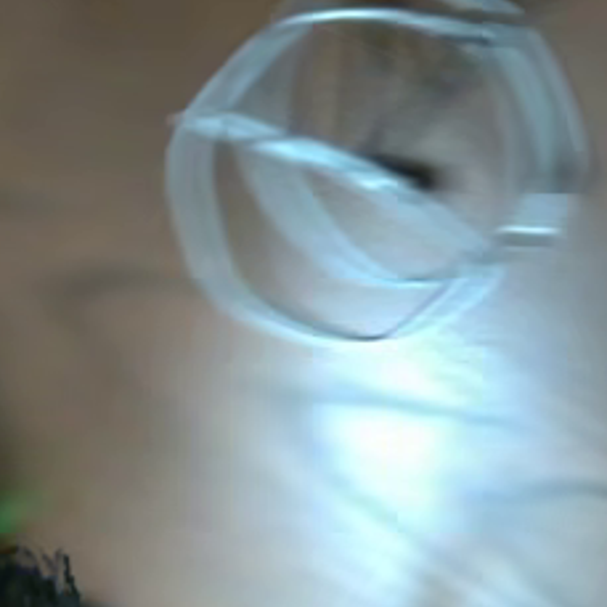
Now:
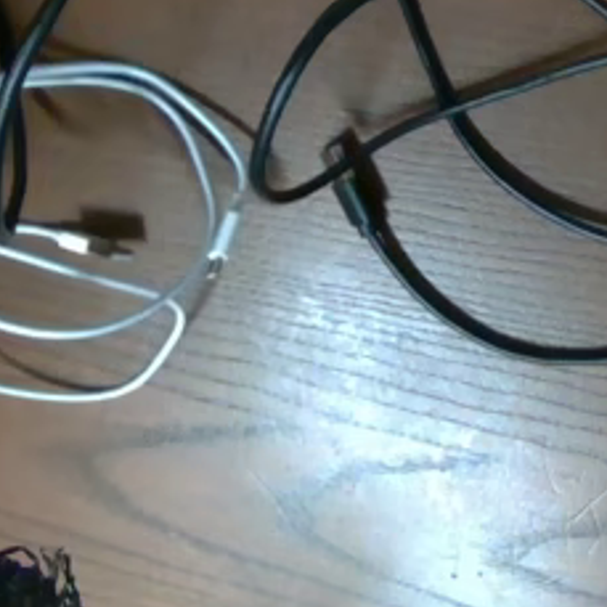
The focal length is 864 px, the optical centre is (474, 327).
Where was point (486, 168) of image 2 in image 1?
out of view
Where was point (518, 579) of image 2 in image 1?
out of view
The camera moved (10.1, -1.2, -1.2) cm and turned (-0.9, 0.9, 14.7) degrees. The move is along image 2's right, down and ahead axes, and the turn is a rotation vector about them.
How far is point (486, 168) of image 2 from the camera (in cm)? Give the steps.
In image 1: out of view, so can't triangulate
Estimated depth ≈ 31.1 cm
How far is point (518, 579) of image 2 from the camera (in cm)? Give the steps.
In image 1: out of view, so can't triangulate
Estimated depth ≈ 37.4 cm
